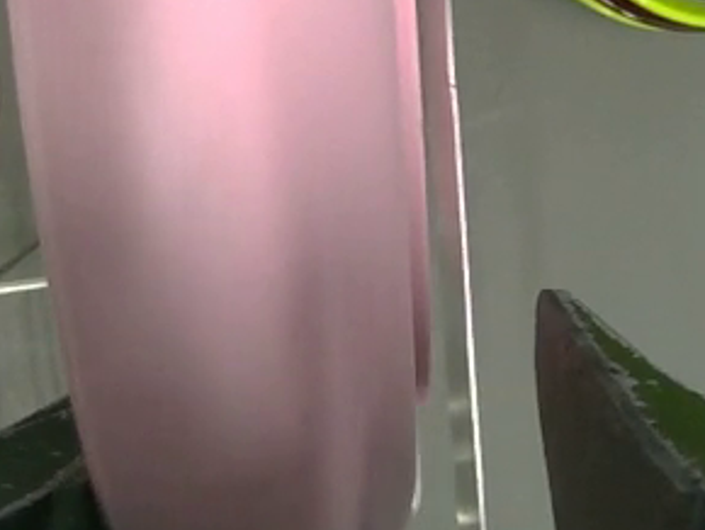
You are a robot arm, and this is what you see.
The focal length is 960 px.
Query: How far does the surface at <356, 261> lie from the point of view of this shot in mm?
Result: 79 mm
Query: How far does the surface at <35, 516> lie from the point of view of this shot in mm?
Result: 70 mm
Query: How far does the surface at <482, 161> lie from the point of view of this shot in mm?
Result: 332 mm
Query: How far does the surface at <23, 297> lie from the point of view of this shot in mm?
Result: 298 mm
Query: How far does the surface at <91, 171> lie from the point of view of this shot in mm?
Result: 71 mm
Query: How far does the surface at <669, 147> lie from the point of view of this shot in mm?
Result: 354 mm
